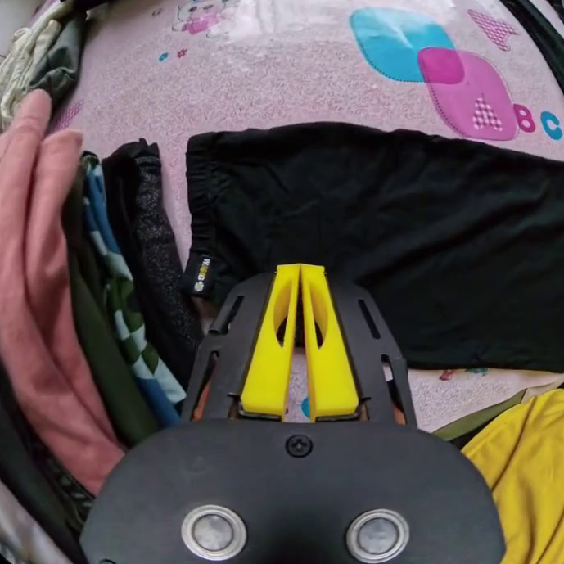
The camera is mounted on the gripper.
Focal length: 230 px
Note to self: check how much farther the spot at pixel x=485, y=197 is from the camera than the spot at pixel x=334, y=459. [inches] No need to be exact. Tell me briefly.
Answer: Roughly 7 in farther from the camera.
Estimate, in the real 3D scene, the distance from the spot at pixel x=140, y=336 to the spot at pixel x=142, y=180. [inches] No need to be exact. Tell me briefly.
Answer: Roughly 7 in.
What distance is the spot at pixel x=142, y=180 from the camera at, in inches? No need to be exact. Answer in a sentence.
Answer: I'd estimate 9 in.
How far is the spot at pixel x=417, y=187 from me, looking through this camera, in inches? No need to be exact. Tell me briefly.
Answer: 9 in.
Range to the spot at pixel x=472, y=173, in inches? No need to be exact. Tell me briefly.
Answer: 9 in, roughly.
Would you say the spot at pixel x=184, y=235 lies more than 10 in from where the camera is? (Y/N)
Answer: Y
